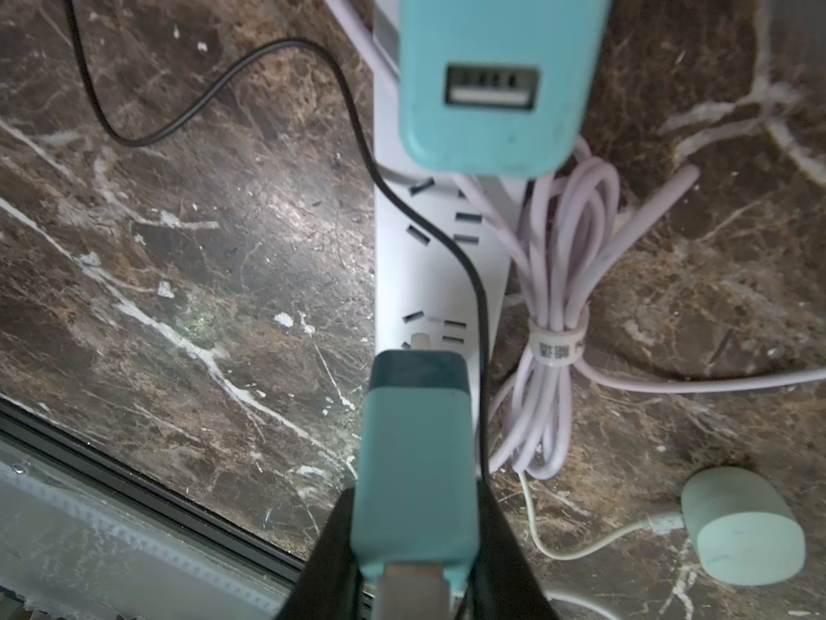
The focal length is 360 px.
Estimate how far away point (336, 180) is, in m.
0.136
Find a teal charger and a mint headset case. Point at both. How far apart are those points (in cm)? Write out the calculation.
Teal charger: at (417, 441), depth ≈ 8.0 cm
Mint headset case: at (742, 526), depth ≈ 15.7 cm
Offset in the image plane ≈ 15.8 cm
Depth offset = 15.7 − 8.0 = 7.7 cm
Distance = √(offset in the image plane² + depth offset²) = √(15.8² + 7.7²) = 17.6 cm
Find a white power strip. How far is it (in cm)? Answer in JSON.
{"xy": [431, 287], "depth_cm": 11.7}
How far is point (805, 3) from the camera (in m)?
0.092
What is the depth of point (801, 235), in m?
0.118
